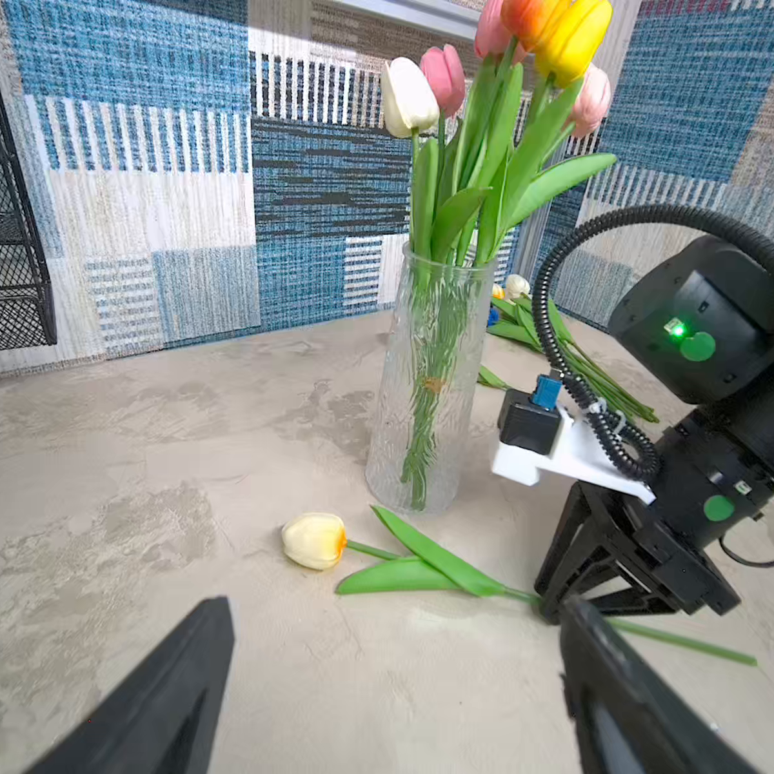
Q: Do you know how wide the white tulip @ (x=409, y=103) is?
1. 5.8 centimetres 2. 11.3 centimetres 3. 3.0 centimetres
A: 3.
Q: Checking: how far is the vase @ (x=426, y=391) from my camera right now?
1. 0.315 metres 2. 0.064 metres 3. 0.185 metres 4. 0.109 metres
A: 1.
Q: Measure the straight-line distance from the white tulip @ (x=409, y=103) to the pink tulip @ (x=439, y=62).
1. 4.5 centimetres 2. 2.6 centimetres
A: 1.
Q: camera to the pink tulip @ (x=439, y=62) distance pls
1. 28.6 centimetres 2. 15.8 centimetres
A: 1.
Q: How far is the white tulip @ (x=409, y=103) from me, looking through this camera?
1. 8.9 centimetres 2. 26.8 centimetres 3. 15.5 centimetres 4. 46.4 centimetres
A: 2.
